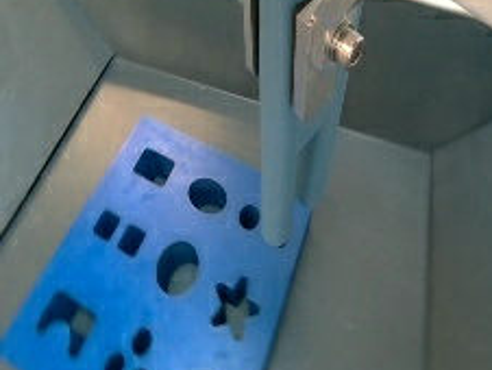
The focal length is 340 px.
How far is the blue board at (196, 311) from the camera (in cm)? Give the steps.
Actual size ≈ 22.8 cm
Endpoints: (67, 233), (268, 356)
Size in the image = sqrt((268 - 67)^2 + (356 - 233)^2) = 236 px
Depth = focal length * actual size / size in the image = 340 * 22.8 / 236 = 32.8 cm
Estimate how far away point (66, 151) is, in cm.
45.8
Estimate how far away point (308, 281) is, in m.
0.385
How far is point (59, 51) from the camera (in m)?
0.481
